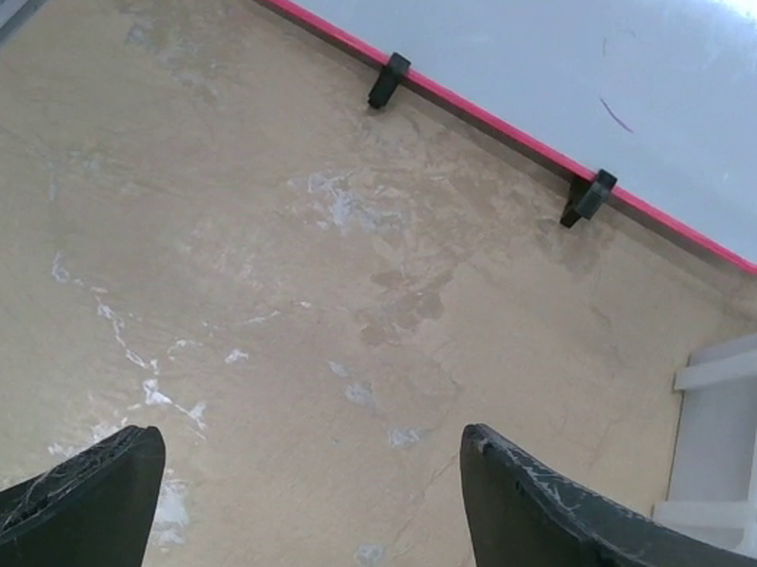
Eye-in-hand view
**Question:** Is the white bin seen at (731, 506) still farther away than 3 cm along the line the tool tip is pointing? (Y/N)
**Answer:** Y

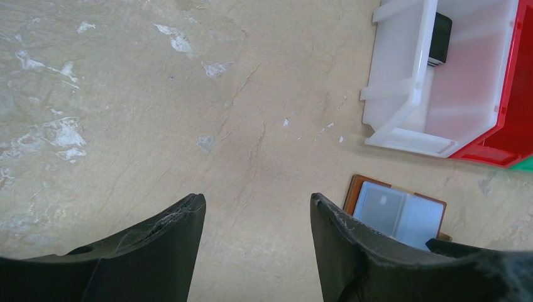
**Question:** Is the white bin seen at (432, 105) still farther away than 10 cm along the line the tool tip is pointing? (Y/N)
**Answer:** Y

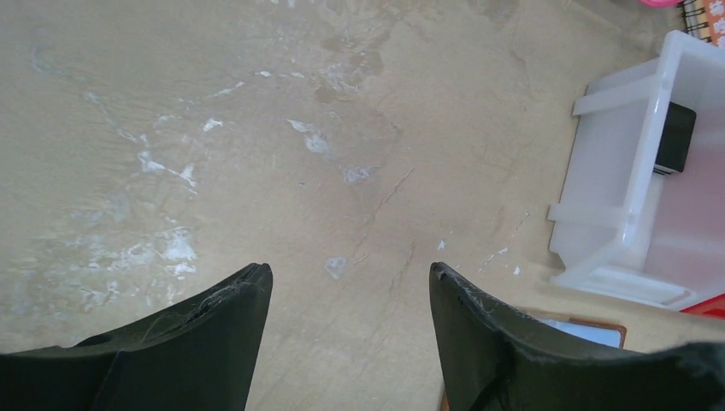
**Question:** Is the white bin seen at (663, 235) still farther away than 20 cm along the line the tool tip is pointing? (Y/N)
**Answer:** N

